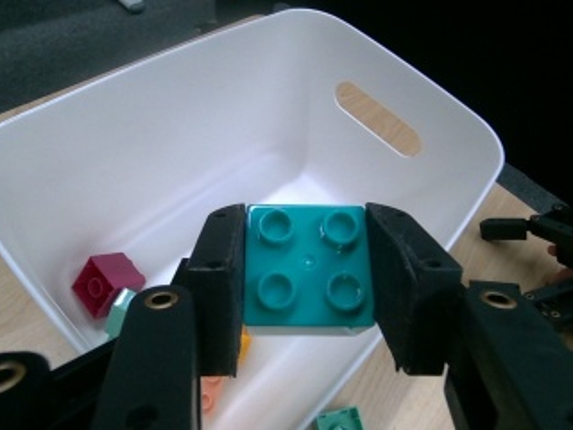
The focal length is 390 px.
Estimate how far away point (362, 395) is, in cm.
28.7
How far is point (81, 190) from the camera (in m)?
0.24
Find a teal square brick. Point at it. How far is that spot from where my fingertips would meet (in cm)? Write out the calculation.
Where the fingertips would meet: at (300, 241), depth ≈ 11.4 cm
Teal square brick: at (307, 294), depth ≈ 9.6 cm
Forward = object depth - fingertip depth = 9.6 - 11.4 = -1.8 cm
Right of the fingertips ≈ 0.0 cm
Down from the fingertips ≈ 1.2 cm
Distance = √(forward² + right² + down²) = √((-1.8)² + 0.0² + 1.2²) = 2.2 cm
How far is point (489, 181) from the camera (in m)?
0.22
